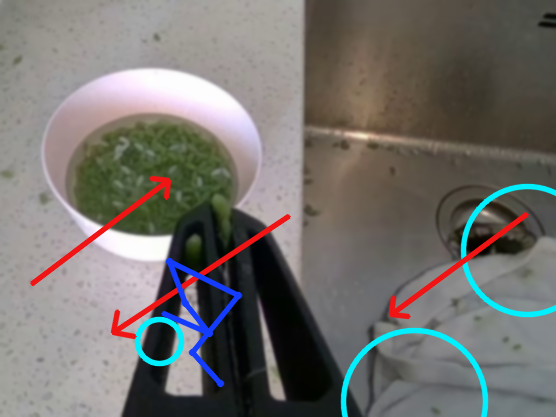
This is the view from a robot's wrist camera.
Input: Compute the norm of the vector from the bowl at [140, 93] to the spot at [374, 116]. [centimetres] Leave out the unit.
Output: 35.6
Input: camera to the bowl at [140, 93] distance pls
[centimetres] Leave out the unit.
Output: 31.7
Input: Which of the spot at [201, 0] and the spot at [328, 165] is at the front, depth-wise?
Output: spot at [201, 0]
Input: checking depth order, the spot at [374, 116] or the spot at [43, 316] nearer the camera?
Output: spot at [43, 316]
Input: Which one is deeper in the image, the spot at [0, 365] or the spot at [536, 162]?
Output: spot at [536, 162]
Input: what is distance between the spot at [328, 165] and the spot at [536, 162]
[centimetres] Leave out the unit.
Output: 22.8
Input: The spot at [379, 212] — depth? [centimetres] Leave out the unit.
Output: 60.6
